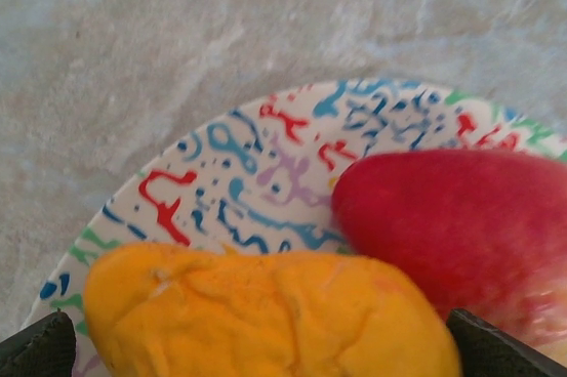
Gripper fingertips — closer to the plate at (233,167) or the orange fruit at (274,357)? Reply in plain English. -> Go with the orange fruit.
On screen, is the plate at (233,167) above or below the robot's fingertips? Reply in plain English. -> The plate at (233,167) appears above the robot's fingertips in the photo.
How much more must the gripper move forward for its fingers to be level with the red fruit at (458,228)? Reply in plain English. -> Looks like 0.6 inches.
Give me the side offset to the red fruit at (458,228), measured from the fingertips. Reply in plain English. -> About 2.0 inches to the right, I think.
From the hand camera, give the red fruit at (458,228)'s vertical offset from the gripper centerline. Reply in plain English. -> A correction of 0.8 inches up.
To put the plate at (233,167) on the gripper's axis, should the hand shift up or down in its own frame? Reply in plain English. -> The gripper should go up.
